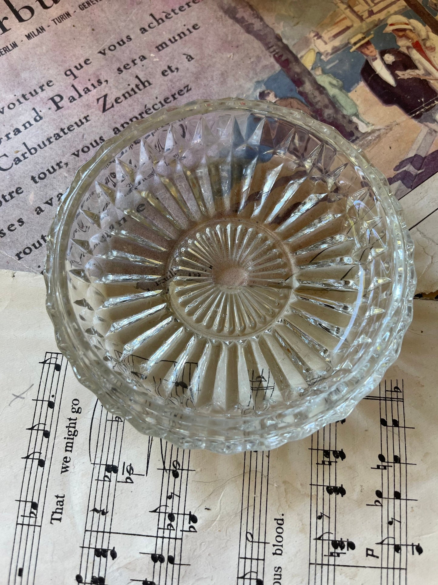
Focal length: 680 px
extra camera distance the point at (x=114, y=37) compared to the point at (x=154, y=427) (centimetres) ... 3.4
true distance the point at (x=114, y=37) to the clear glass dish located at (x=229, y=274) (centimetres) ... 7.3
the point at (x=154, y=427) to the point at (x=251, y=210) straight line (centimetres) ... 6.6
